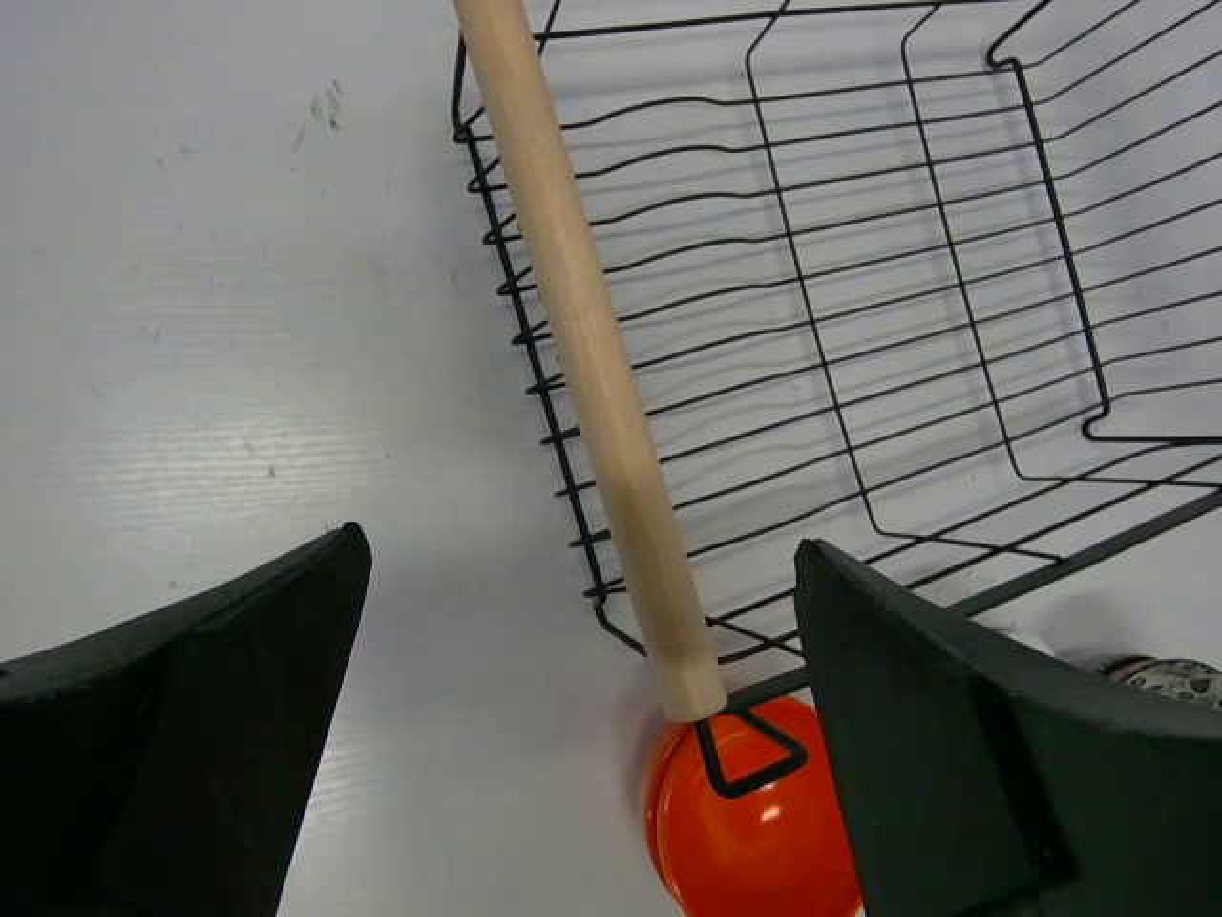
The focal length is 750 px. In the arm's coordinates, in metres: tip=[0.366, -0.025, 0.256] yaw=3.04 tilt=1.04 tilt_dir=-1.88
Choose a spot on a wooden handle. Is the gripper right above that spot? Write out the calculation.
Wooden handle: pixel (503, 52)
Spot straight below the gripper: (441, 553)
Offset right in the picture ≈ -0.011 m, after correcting for the viewing angle (in raw pixels, the point is right of the landing spot)
Offset up in the picture ≈ 0.134 m
Picture right, in the arm's axes = (cos(yaw), sin(yaw)) = (cos(3.04), sin(3.04)) = (-0.995, 0.101)
Picture up, in the arm's axes = (-sin(yaw), cos(yaw)) = (-0.101, -0.995)
Move = offset right × picture right + offset up × picture up = -0.011 × (-0.995, 0.101) + 0.134 × (-0.101, -0.995) = (-0.003, -0.134) m
New position = tip + move = (0.366, -0.025) + (-0.003, -0.134) = (0.363, -0.159) m
Distance to move = √((-0.003)² + (-0.134)²) = 0.134 m
Lined up (within 0.02 m)? 0.134 ≥ 0.02, so no
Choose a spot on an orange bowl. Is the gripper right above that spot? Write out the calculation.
Orange bowl: pixel (766, 851)
Spot straight below the gripper: (441, 553)
Offset right in the picture ≈ 0.165 m
Offset up in the picture ≈ -0.150 m
Picture right, in the arm's axes = (cos(yaw), sin(yaw)) = (cos(3.04), sin(3.04)) = (-0.995, 0.101)
Picture up, in the arm's axes = (-sin(yaw), cos(yaw)) = (-0.101, -0.995)
Move = offset right × picture right + offset up × picture up = 0.165 × (-0.995, 0.101) + (-0.150) × (-0.101, -0.995) = (-0.149, 0.166) m
New position = tip + move = (0.366, -0.025) + (-0.149, 0.166) = (0.217, 0.141) m
Distance to move = √((-0.149)² + 0.166²) = 0.223 m
Lined up (within 0.02 m)? 0.223 ≥ 0.02, so no
